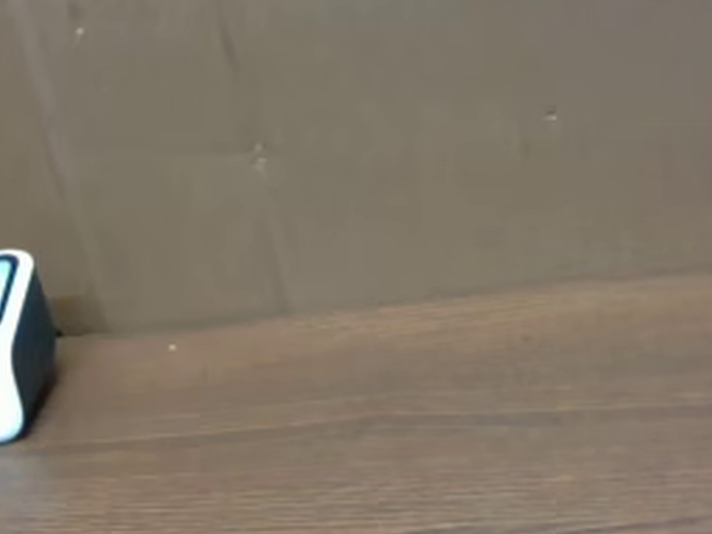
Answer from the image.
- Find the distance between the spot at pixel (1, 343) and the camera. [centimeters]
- 53.8 cm
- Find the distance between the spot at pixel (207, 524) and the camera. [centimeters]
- 43.4 cm
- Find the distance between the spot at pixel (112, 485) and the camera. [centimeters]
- 48.1 cm
